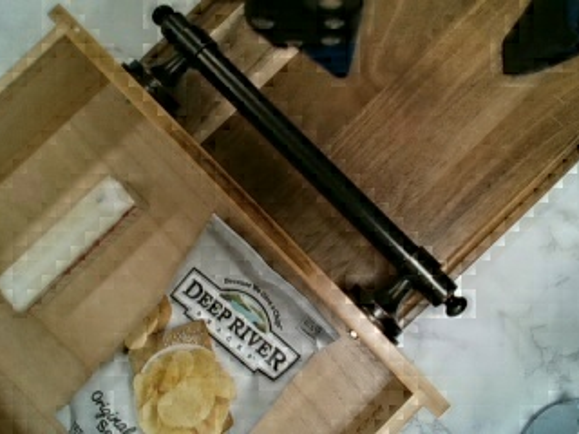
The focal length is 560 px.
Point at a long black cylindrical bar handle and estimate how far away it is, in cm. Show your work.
Pixel: (411, 259)
Endpoints: (298, 170), (318, 150)
Apparent size = √((318 − 298)² + (170 − 150)²) = 28 px
Actual size ≈ 2.0 cm
Depth = focal length × actual size / apparent size = 560 × 2.0 / 28 = 40.0 cm
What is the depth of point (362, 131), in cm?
45.6
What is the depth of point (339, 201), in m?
0.382
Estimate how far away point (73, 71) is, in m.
0.418
